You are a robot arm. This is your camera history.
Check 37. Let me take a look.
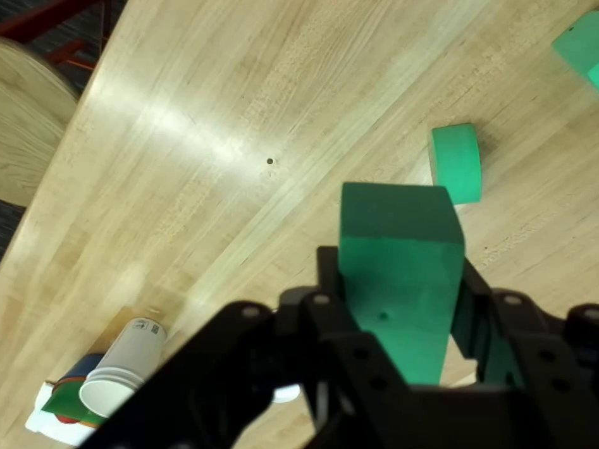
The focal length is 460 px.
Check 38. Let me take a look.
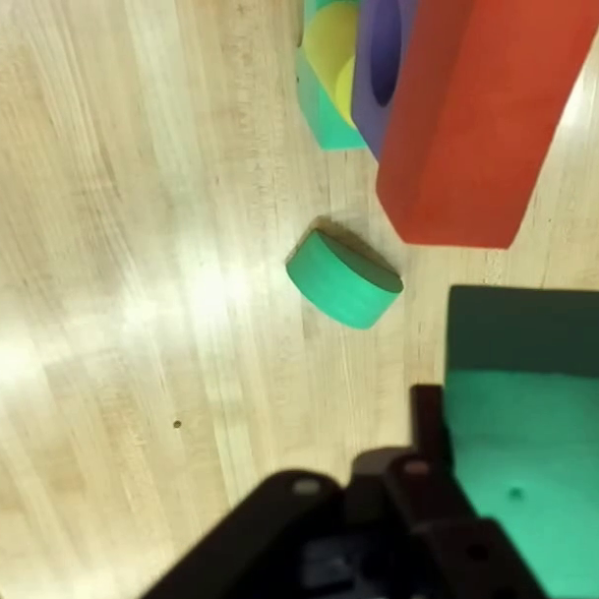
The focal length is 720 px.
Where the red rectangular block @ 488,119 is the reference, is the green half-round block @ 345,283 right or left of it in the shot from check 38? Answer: left
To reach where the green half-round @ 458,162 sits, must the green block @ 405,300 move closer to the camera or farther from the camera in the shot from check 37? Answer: farther
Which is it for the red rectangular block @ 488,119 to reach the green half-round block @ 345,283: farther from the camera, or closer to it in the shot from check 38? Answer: farther
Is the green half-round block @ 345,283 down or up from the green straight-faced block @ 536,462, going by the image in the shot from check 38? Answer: up
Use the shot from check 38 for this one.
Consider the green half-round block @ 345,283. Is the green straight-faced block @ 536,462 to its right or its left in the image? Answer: right
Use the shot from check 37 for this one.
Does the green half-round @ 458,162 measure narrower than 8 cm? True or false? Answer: true
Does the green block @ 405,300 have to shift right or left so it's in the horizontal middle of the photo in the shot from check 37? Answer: left
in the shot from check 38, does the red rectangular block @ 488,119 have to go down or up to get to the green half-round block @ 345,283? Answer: down
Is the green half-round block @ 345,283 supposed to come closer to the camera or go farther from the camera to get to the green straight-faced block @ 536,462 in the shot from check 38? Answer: closer
